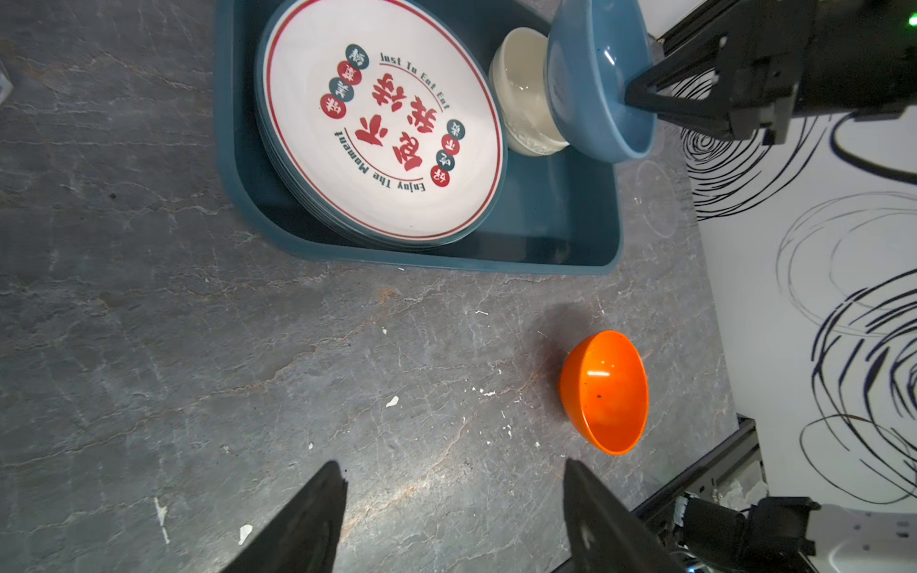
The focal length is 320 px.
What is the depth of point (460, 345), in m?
0.302
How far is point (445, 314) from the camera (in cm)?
29.9
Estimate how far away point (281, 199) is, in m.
0.236
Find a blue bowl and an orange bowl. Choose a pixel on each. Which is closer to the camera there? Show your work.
Blue bowl: pixel (603, 134), depth: about 21.4 cm
Orange bowl: pixel (603, 387), depth: about 36.9 cm
Depths: 21.4 < 36.9
Closer: blue bowl
